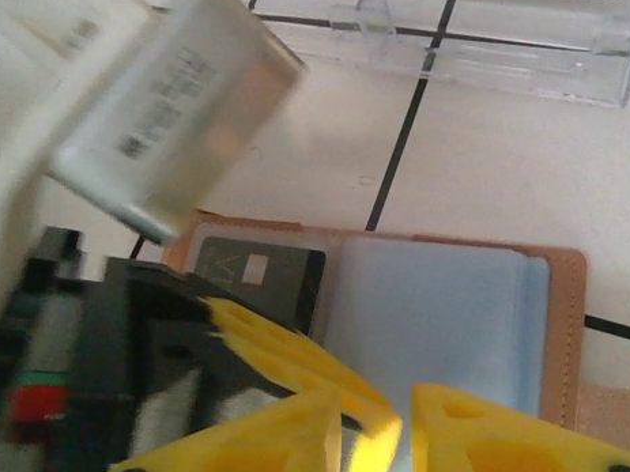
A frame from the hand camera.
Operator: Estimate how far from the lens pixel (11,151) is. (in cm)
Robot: approximately 9.4 centimetres
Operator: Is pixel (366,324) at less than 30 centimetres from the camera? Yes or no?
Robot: yes
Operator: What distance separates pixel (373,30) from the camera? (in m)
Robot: approximately 0.229 metres
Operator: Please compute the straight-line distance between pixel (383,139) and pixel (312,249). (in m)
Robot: approximately 0.052 metres
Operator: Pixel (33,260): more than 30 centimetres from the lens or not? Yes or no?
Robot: no
